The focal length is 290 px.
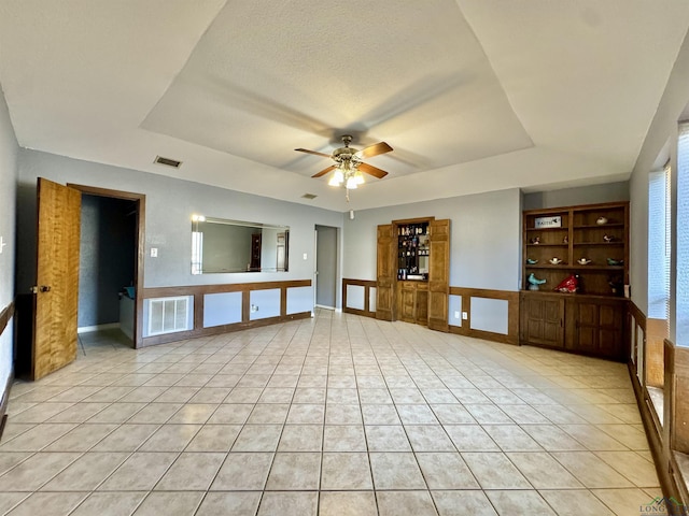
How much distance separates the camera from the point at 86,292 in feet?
16.3

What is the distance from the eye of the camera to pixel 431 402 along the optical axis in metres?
2.62

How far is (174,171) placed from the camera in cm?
421

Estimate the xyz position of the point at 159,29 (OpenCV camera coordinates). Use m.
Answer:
(-1.16, -1.43, 1.82)

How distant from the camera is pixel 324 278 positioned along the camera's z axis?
25.3ft

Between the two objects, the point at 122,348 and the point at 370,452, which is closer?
the point at 370,452

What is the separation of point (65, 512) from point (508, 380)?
3624 mm

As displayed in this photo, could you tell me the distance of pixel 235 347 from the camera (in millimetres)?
4164

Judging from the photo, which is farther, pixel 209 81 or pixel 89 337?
pixel 89 337

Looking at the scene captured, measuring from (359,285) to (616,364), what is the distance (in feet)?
14.7

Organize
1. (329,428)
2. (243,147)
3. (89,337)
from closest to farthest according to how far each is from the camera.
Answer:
(329,428) → (243,147) → (89,337)

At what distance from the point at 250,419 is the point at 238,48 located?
8.99ft

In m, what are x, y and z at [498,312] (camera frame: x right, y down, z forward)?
(2.55, 0.90, 4.77)

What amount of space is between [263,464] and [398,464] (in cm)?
84

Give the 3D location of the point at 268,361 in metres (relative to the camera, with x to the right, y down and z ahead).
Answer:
(-0.95, 1.30, 3.61)

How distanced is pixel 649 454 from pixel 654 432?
0.16 metres

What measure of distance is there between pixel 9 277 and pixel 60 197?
39.5 inches

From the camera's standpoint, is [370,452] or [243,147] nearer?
[370,452]

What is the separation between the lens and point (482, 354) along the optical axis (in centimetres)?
407

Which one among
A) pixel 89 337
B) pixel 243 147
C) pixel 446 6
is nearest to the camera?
pixel 446 6

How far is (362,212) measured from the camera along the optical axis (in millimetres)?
6832

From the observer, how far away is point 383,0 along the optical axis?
160 cm

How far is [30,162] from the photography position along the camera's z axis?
3.31m
